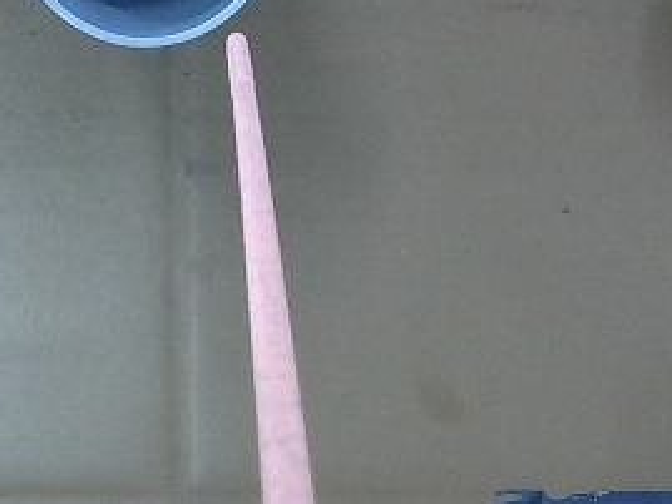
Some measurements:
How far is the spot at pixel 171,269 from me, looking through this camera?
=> Roughly 46.6 cm.
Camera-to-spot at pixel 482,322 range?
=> About 48.6 cm from the camera.
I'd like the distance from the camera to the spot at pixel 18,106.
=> About 44.1 cm from the camera.
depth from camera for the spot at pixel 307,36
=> It's roughly 44.4 cm from the lens.
